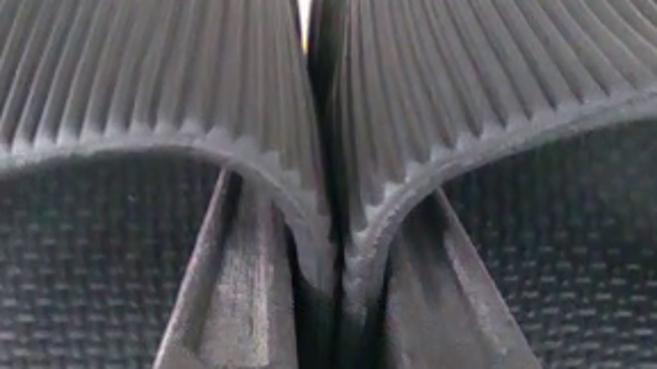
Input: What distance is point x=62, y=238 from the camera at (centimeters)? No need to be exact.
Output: 11 centimeters
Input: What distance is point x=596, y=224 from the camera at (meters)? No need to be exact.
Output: 0.12 meters
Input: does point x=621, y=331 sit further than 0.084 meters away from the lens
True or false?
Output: true
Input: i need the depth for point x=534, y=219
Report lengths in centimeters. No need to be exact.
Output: 12 centimeters
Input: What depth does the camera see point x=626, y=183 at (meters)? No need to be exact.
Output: 0.12 meters
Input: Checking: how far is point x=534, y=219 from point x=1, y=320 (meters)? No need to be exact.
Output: 0.08 meters
